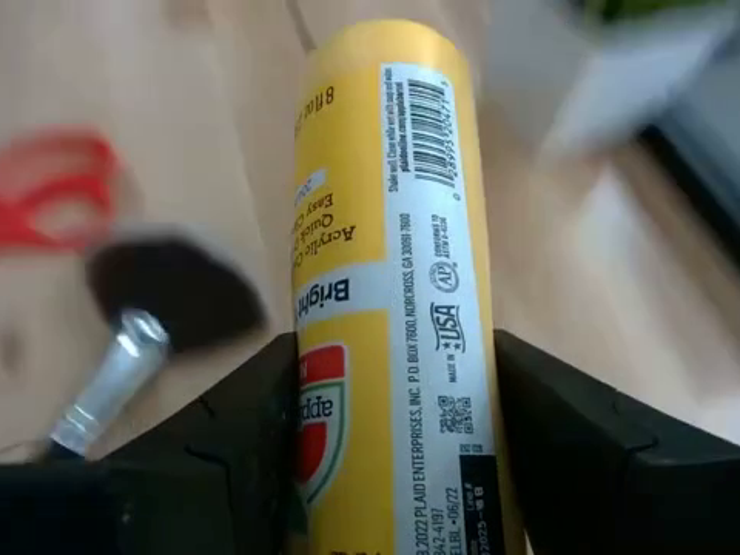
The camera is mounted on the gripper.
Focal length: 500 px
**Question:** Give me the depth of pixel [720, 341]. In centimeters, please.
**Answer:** 20.4 centimeters

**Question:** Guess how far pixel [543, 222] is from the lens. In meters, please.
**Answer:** 0.226 meters

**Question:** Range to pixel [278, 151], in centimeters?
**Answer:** 23.2 centimeters

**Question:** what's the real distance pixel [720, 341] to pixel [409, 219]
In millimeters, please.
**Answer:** 173 millimeters

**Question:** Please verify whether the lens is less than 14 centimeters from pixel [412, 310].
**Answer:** yep

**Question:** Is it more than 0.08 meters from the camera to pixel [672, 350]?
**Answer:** yep

